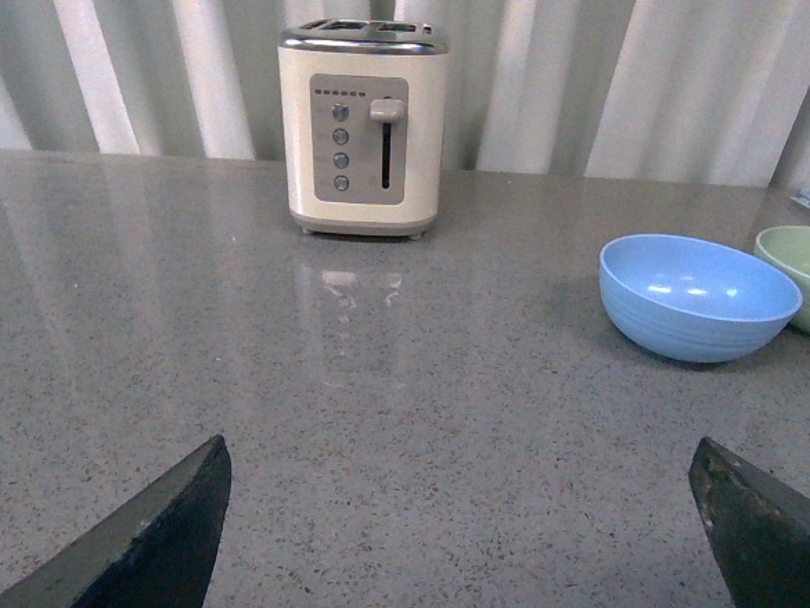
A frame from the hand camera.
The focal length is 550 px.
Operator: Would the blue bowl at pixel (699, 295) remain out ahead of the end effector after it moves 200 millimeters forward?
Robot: Yes.
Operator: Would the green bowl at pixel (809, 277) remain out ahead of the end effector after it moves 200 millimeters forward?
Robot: Yes.
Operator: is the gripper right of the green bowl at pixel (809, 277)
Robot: No.
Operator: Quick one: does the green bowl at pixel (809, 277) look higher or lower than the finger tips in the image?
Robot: Higher.
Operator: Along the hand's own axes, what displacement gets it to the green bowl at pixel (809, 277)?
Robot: 278 millimeters to the right; 85 millimeters down; 279 millimeters forward.
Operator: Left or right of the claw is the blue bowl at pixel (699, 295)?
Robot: Right!
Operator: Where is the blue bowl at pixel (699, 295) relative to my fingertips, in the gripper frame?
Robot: 224 millimeters to the right; 116 millimeters down; 313 millimeters forward.
